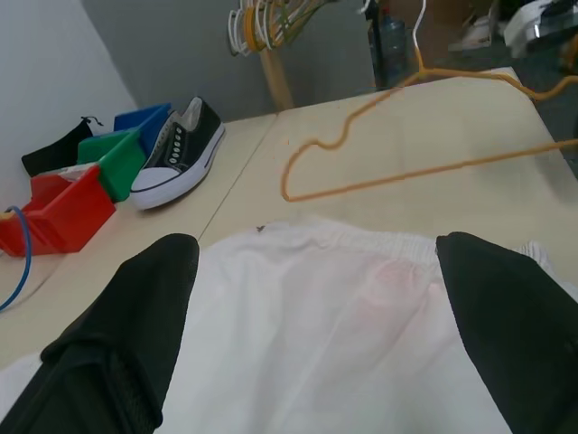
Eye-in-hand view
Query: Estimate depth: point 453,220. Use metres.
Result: 0.319 m
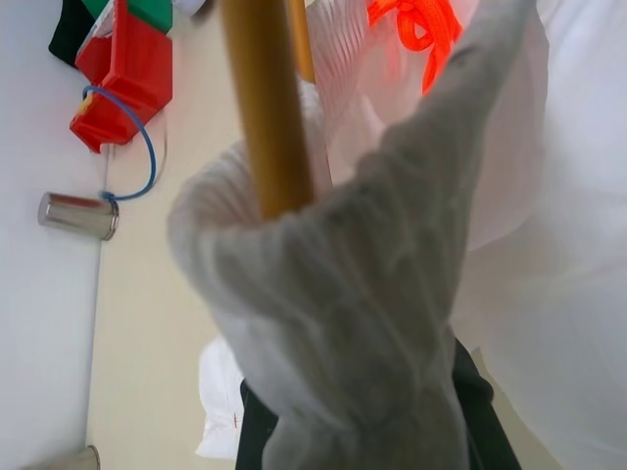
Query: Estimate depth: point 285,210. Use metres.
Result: 0.064 m
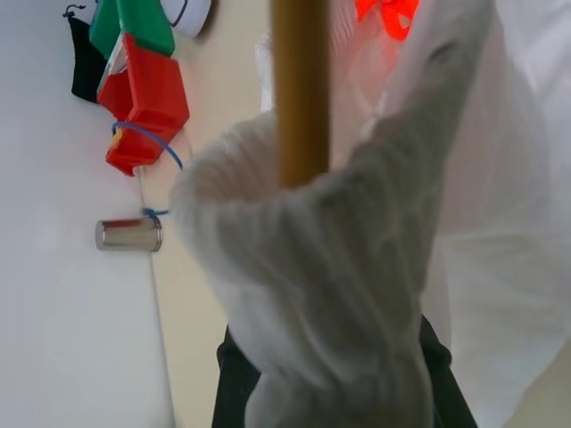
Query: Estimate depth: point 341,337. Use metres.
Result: 0.062 m
